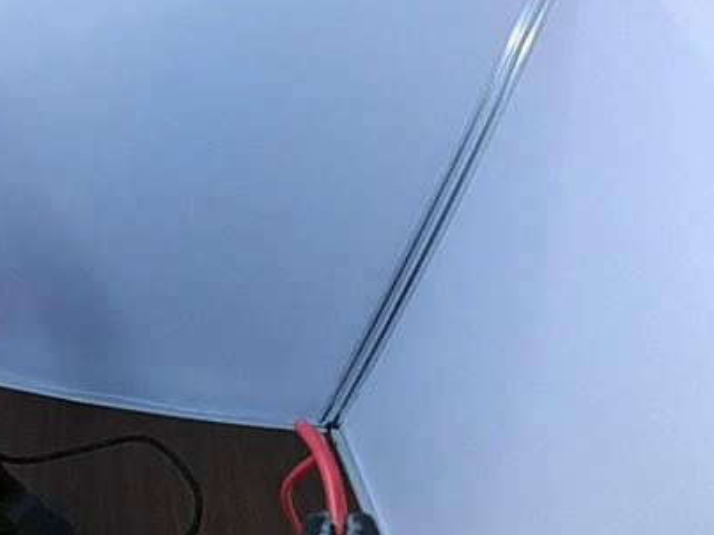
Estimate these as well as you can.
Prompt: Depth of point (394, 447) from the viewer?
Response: 36.0 in

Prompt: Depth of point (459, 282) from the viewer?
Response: 33.9 in

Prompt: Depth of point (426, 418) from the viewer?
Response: 33.9 in

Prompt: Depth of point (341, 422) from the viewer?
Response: 42.2 in

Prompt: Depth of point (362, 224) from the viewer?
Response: 35.2 in

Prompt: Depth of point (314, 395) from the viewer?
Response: 41.5 in

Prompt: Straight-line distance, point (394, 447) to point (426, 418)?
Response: 3.6 in

